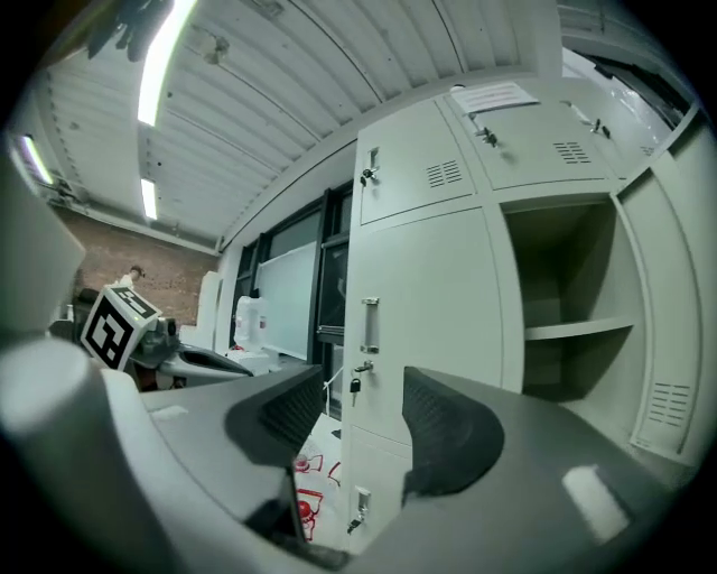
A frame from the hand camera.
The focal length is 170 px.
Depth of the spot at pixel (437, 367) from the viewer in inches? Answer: 9.3 inches
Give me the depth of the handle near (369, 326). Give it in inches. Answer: 12.6 inches
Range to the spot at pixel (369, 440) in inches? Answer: 10.4 inches
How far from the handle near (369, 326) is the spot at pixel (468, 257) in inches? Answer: 8.5 inches
